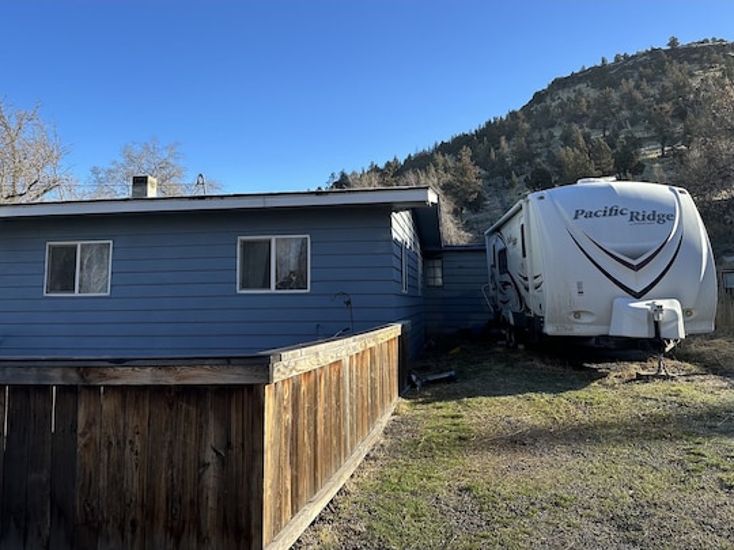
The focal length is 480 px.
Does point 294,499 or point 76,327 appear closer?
point 294,499

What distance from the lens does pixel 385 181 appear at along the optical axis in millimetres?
30577

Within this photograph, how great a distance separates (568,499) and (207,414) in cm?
244

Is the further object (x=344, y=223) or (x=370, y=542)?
(x=344, y=223)

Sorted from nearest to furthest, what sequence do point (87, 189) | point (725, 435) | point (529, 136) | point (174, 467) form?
point (174, 467) < point (725, 435) < point (87, 189) < point (529, 136)

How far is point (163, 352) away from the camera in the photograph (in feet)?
25.3

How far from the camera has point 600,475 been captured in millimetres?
3653

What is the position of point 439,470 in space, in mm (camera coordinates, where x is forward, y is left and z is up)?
(3796, -564, -1531)

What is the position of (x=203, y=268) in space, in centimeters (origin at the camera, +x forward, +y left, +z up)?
(767, 265, 11)

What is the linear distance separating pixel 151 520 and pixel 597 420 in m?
4.42

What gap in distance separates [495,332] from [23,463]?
10.6 meters

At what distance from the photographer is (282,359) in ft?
7.83

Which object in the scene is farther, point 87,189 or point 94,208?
point 87,189

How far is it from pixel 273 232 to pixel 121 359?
5.44 meters

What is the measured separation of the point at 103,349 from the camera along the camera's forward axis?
25.4 ft

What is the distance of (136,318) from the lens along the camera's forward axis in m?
7.72

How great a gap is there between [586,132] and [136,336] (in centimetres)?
4148

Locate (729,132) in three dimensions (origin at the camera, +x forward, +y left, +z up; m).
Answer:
(19.30, -14.02, 5.54)

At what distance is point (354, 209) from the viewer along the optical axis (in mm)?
7435

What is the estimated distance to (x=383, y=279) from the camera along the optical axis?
7366 millimetres

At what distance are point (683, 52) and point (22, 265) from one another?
2432 inches

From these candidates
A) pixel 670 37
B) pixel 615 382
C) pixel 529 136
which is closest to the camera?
pixel 615 382

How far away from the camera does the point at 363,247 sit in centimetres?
740
